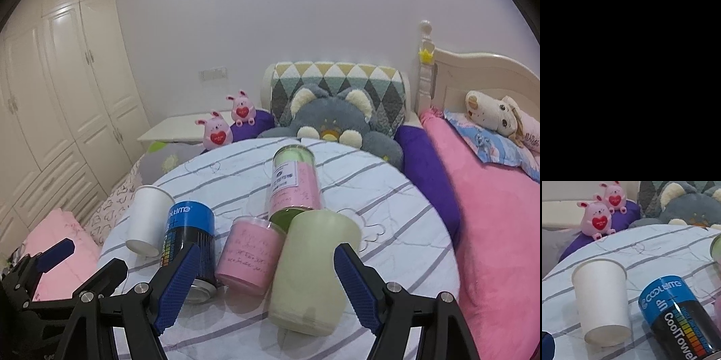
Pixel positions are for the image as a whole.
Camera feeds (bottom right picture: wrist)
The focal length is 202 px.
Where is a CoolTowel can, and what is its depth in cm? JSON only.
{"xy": [679, 333], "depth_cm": 17.8}
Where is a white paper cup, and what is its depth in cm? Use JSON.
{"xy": [604, 303], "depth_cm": 20.8}
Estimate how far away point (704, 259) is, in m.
0.36
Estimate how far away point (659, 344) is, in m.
0.20
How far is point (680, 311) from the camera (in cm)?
19.2
